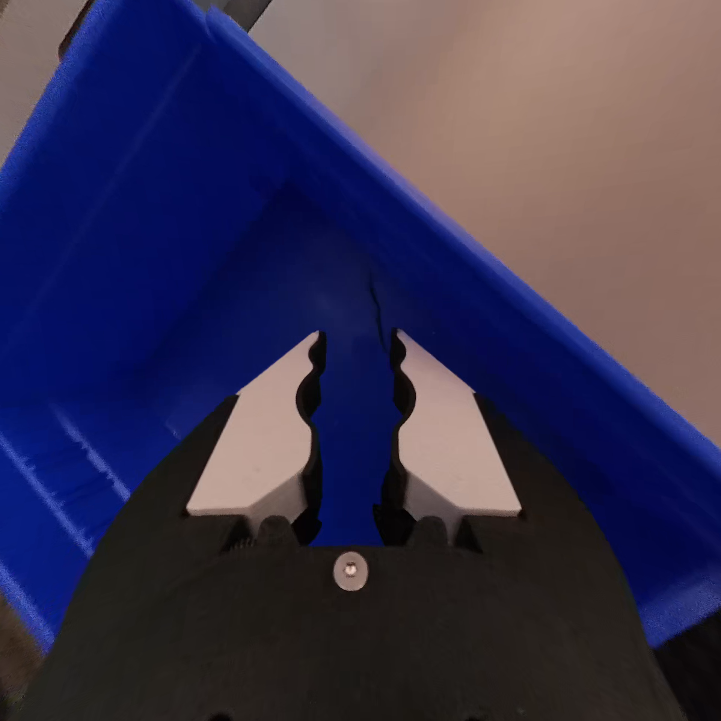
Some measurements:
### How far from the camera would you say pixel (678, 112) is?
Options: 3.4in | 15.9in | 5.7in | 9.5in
5.7in

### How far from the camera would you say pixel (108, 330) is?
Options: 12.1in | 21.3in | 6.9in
6.9in

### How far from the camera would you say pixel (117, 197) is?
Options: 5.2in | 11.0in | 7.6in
5.2in

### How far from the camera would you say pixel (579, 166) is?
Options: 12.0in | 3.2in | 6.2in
6.2in

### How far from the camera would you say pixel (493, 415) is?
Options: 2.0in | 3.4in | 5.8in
3.4in

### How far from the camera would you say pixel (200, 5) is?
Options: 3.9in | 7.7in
7.7in

